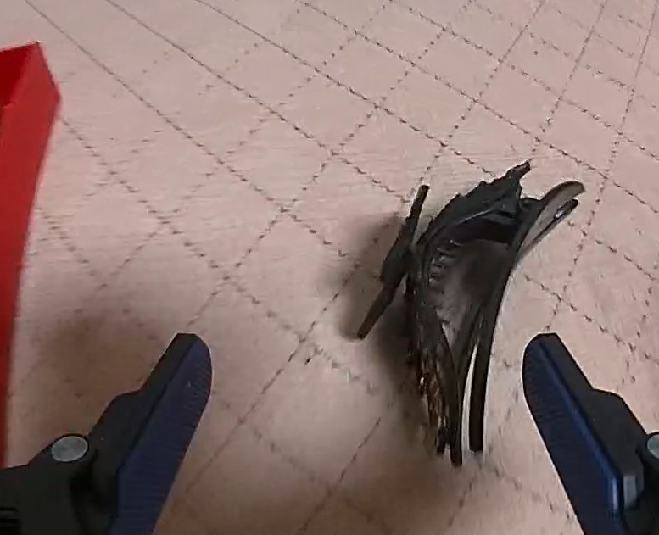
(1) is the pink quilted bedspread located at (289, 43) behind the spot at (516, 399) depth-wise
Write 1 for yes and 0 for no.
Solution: 1
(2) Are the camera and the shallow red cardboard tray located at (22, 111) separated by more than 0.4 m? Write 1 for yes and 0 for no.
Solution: 0
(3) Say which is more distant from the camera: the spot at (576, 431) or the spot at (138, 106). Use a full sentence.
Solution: Comparing how far the spot at (576, 431) and the spot at (138, 106) are from the camera, the farther is the spot at (138, 106).
